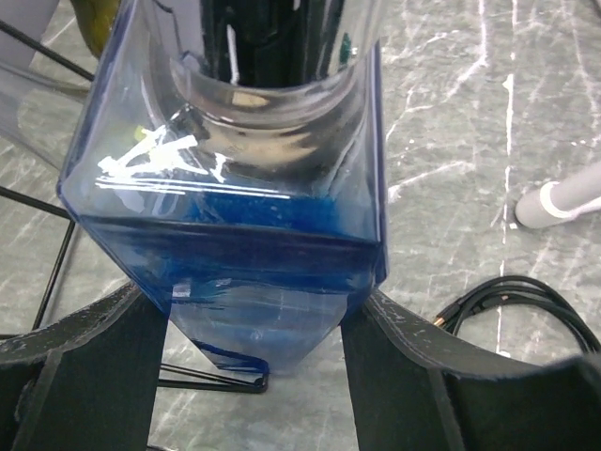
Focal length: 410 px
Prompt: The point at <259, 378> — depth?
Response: roughly 33.5 centimetres

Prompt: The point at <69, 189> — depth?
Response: roughly 6.3 centimetres

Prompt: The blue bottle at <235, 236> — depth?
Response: roughly 6.6 centimetres

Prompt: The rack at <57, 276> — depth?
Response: roughly 34.6 centimetres

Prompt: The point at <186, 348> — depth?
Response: roughly 34.0 centimetres

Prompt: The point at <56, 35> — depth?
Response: roughly 41.6 centimetres

